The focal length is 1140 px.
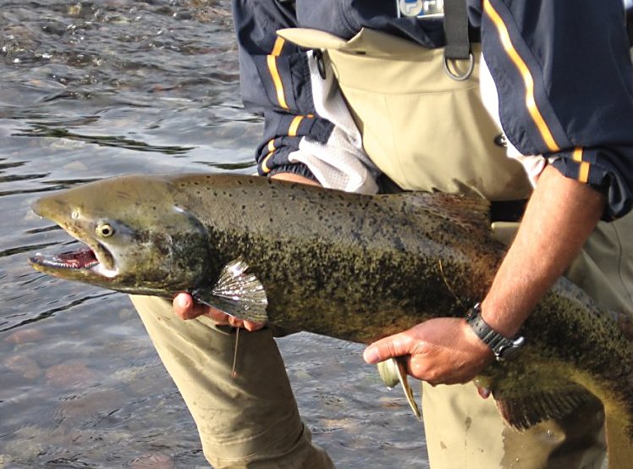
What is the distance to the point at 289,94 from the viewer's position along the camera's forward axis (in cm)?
413

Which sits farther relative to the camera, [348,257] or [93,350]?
[93,350]

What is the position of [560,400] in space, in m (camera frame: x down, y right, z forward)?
(0.54, 0.80, 3.73)

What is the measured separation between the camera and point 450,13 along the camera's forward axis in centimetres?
337

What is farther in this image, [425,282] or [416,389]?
[416,389]

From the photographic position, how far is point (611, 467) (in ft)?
12.2

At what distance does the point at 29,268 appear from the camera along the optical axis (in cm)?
652

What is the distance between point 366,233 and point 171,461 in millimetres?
1876

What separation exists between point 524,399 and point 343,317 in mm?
731

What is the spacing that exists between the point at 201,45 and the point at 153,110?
8.22 ft

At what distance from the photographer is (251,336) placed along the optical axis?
13.2 ft

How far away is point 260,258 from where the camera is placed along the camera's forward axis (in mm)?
3338

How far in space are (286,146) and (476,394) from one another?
1132mm

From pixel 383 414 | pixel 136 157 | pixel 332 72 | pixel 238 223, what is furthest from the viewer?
pixel 136 157

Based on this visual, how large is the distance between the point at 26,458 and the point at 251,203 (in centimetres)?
204

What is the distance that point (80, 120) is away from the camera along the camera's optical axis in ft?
30.7

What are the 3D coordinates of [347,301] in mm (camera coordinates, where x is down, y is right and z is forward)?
(201, 92, 3395)

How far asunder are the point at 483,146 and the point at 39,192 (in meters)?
4.55

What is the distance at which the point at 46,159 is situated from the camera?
8.20 metres

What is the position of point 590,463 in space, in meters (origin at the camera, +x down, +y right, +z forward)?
(0.81, 0.96, 3.99)

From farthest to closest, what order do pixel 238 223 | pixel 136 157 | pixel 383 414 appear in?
pixel 136 157, pixel 383 414, pixel 238 223

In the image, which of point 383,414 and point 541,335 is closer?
point 541,335

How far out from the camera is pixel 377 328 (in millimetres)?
3459
